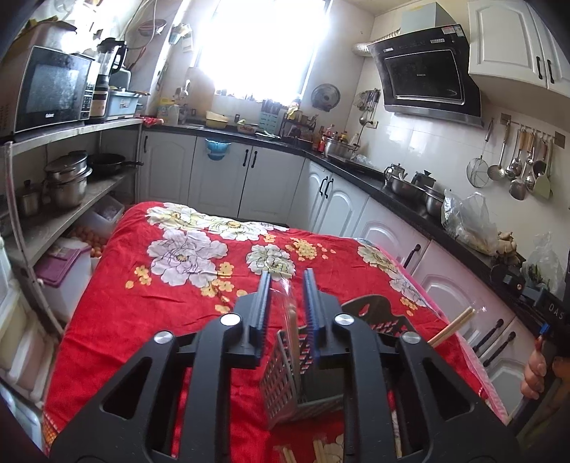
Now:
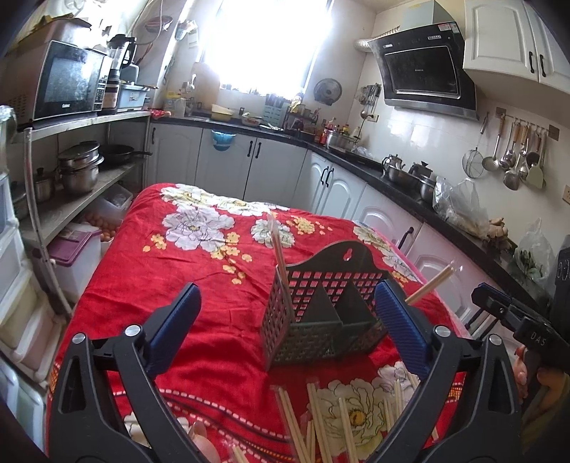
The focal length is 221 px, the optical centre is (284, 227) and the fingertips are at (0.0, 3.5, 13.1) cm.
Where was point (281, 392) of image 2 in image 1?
[285, 452]
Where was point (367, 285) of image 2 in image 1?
[382, 332]
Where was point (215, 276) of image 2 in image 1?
[206, 319]
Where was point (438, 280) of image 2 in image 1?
[460, 322]
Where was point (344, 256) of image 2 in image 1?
[360, 312]
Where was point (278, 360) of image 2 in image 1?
[282, 422]
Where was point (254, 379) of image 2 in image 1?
[255, 441]
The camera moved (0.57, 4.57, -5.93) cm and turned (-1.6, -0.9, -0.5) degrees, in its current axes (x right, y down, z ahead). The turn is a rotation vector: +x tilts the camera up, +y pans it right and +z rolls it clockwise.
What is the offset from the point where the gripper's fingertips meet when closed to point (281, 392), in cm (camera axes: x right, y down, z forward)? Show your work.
In image 1: (285, 452)
Lens distortion: too large to triangulate
Depth ≈ 20.9 cm
Right of the camera ≈ -0.4 cm
Down from the camera ≈ 19.8 cm
Offset = (right, down, depth) − fingertips = (-0.4, 19.8, 20.9) − (0.0, 3.5, 13.1) = (-0.4, 16.3, 7.8) cm
Is that point where the fingertips would close? no
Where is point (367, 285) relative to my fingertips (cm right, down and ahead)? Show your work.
In image 1: (382, 332)
Lens distortion: too large to triangulate
Depth ≈ 30.2 cm
Right of the camera ≈ 12.3 cm
Down from the camera ≈ 8.6 cm
Offset = (right, down, depth) − fingertips = (12.3, 8.6, 30.2) − (0.0, 3.5, 13.1) = (12.3, 5.1, 17.1) cm
Is that point where the fingertips would close? no
